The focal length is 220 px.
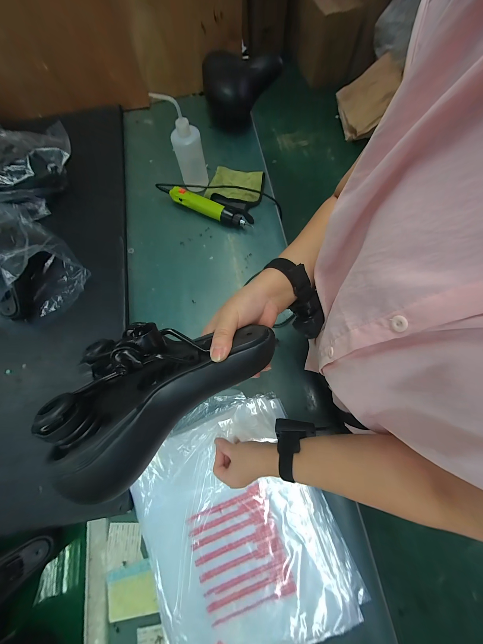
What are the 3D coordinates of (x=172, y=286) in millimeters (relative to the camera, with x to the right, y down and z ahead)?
(-183, -96, 573)

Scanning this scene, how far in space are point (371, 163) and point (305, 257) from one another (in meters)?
0.11

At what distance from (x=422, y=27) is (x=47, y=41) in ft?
3.24

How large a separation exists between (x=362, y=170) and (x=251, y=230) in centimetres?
45.1

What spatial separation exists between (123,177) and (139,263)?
30.9 centimetres

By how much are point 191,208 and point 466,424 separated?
692mm

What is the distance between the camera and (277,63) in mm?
697

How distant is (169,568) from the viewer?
39.6 cm

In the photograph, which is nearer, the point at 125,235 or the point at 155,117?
the point at 125,235

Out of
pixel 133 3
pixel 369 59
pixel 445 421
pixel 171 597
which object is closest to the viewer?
pixel 445 421

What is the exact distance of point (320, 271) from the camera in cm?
25.7

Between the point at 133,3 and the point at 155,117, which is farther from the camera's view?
the point at 155,117

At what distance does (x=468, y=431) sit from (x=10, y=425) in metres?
0.72

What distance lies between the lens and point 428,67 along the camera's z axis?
0.434ft

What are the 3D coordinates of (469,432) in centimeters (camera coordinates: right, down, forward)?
(15.0, 7.3, 14.3)

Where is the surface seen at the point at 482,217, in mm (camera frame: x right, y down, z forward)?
(143, -62, 128)

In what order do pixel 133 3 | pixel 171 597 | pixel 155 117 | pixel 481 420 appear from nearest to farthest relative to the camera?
pixel 481 420 → pixel 171 597 → pixel 133 3 → pixel 155 117

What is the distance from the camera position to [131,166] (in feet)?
2.30

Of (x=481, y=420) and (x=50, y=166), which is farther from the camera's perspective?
(x=50, y=166)

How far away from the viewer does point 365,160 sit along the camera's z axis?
0.613 ft

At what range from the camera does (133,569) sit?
405mm

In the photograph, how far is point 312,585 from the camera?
1.267ft

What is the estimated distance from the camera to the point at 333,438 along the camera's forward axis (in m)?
0.33
